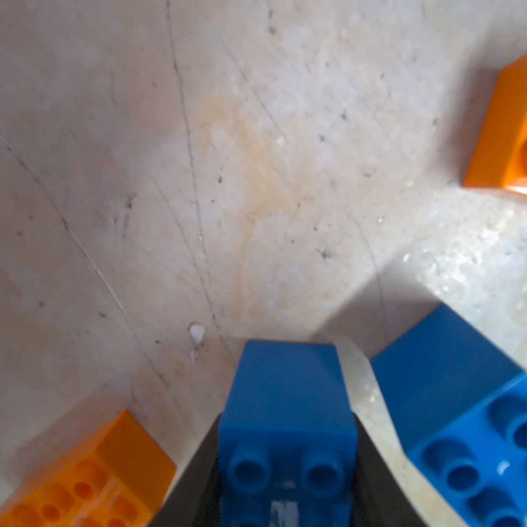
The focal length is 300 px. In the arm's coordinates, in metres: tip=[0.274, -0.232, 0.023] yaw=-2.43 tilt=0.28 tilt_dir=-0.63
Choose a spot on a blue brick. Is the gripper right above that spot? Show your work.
Blue brick: pixel (287, 424)
Spot straight below the gripper: (284, 427)
Gap right in the picture: about 0.002 m
Gap up in the picture: about 0.021 m
Picture right, in the arm's axes = (cos(yaw), sin(yaw)) = (cos(-2.43), sin(-2.43)) = (-0.757, -0.653)
Picture up, in the arm's axes = (-sin(yaw), cos(yaw)) = (0.653, -0.757)
Move = gap right * picture right + gap up * picture up = 0.002 * (-0.757, -0.653) + 0.021 * (0.653, -0.757) = (0.012, -0.017) m
Target = tip + move = (0.274, -0.232) + (0.012, -0.017) = (0.286, -0.249) m
Distance to move = sqrt(0.012^2 + (-0.017)^2) = 0.021 m
Lined up (within 0.02 m)? 0.021 >= 0.02, so no
